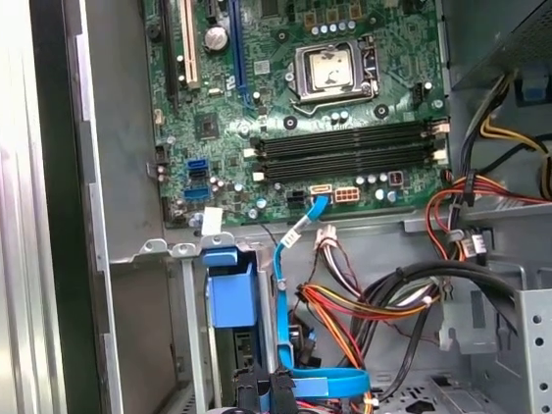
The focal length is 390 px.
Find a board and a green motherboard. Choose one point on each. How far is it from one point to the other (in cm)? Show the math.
Board: pixel (211, 128), depth ≈ 34.4 cm
Green motherboard: pixel (289, 102), depth ≈ 33.4 cm
Difference in the image plane ≈ 7.1 cm
Depth difference = 34.4 - 33.4 = 1.0 cm
Distance = √(difference in the image plane² + depth difference²) = √(7.1² + 1.0²) = 7.2 cm
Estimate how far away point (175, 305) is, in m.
0.363
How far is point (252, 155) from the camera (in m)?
0.321
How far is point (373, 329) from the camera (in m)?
0.285
